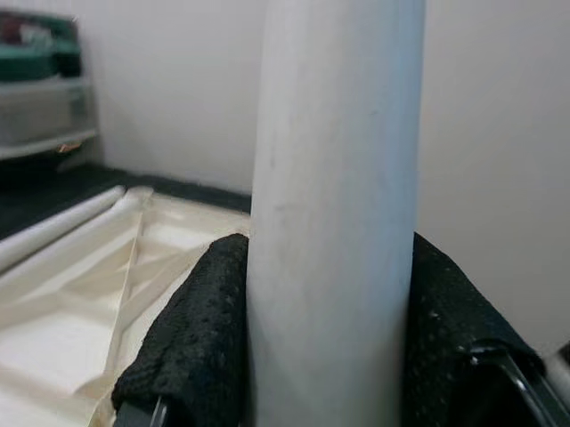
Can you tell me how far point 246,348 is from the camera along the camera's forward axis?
0.226 ft

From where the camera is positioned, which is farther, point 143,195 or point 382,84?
point 143,195

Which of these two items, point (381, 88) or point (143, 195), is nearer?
point (381, 88)

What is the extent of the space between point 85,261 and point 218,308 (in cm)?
56.6

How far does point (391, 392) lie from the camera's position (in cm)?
6.6

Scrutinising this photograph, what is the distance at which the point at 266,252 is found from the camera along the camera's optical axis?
67mm

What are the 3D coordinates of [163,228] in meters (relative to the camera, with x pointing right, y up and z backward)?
(-0.243, -0.037, -0.681)

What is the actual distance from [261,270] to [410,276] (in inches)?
1.14

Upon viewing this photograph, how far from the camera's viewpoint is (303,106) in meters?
0.063

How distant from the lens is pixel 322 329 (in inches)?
2.46

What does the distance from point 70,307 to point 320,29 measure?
50.7cm

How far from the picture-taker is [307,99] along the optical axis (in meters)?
0.063

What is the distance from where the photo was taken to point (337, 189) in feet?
0.201

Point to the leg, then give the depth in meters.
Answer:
(334, 214), 0.062 meters

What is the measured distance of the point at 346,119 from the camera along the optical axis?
0.061 metres

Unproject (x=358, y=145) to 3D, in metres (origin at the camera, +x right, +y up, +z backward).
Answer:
(0.012, 0.011, -0.062)
